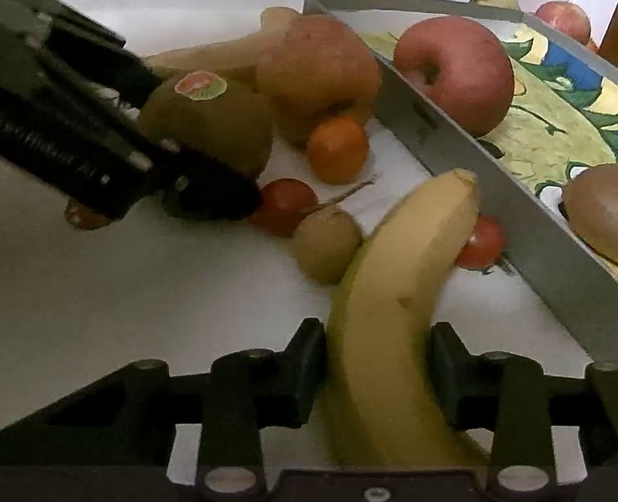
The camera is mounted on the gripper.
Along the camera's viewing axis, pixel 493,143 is 28.5 centimeters out.
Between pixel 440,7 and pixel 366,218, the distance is 28.8 centimeters.
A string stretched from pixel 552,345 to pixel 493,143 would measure 14.7 centimeters.
